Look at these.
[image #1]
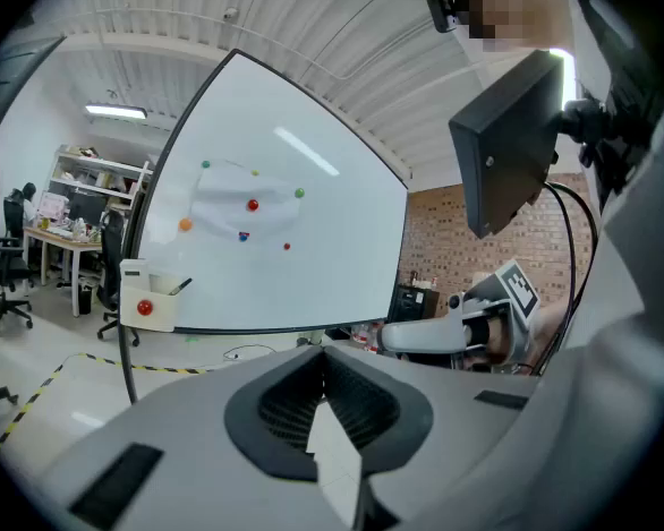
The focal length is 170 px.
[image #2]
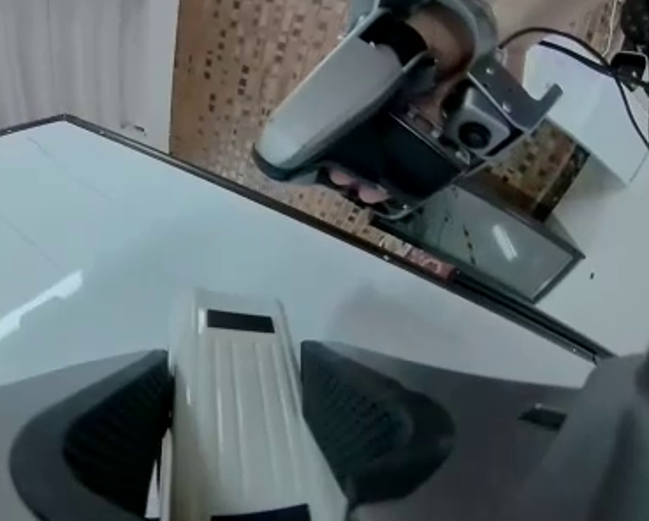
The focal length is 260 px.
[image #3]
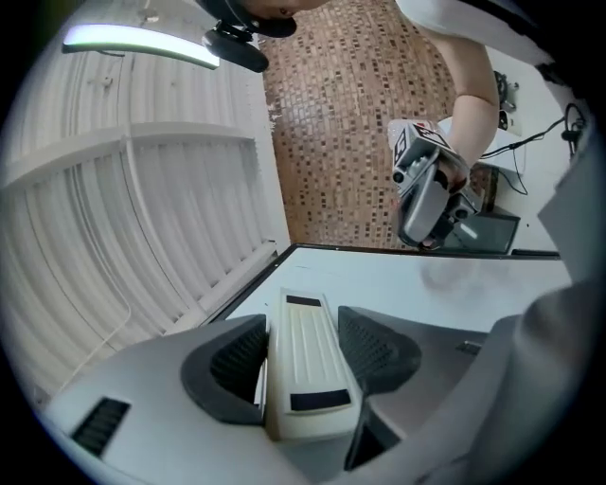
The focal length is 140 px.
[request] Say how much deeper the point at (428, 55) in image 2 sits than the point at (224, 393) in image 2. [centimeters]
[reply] Roughly 2.3 cm farther from the camera.
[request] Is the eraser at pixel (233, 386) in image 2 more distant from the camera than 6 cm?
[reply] yes
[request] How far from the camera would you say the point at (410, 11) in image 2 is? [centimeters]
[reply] Depth: 10.5 cm.
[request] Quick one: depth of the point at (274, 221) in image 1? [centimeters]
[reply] The camera is 51.6 cm from the point at (274, 221) in image 1.
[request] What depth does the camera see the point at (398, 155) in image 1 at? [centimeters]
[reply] Approximately 246.3 cm.
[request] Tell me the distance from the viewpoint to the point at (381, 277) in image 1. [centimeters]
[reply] Approximately 102.1 cm.
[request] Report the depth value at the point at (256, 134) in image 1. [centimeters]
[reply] The depth is 42.1 cm.
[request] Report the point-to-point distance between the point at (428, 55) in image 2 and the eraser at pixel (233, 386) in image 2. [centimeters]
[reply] Just about 17.2 cm.
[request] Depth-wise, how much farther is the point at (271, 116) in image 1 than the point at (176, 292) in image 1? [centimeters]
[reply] The point at (271, 116) in image 1 is 14.0 cm farther back.
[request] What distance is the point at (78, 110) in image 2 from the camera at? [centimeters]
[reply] Estimated at 112.6 cm.
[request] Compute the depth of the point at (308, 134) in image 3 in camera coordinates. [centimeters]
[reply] Estimated at 138.7 cm.
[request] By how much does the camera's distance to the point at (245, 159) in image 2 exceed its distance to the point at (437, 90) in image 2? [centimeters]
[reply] That's about 161.1 cm.
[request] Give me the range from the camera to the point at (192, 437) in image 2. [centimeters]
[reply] Somewhere near 7.4 cm.
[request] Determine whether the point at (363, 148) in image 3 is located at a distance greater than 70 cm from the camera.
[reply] yes
